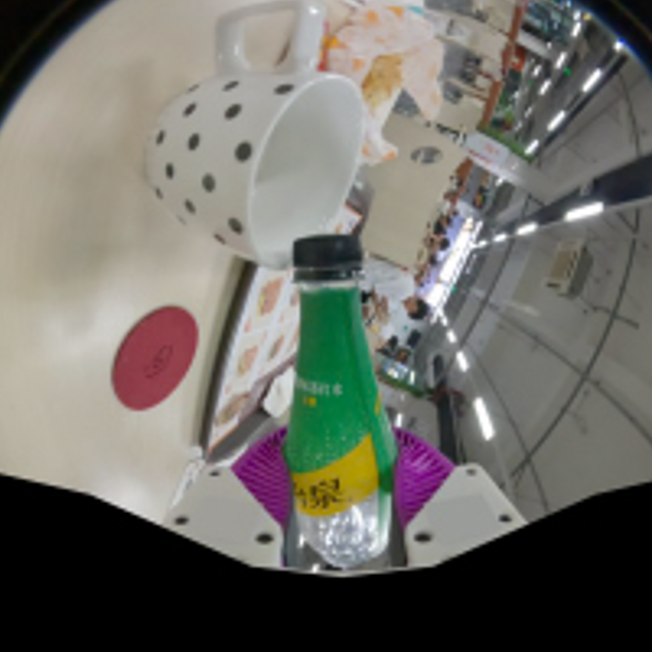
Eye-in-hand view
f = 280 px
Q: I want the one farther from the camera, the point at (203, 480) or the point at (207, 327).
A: the point at (207, 327)
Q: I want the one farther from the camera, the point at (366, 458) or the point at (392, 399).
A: the point at (392, 399)
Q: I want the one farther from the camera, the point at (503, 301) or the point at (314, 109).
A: the point at (503, 301)
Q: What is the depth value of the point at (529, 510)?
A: 219.5 centimeters
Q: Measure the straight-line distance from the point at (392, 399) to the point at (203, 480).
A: 735.2 centimeters
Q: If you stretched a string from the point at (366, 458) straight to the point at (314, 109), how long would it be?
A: 15.4 centimeters
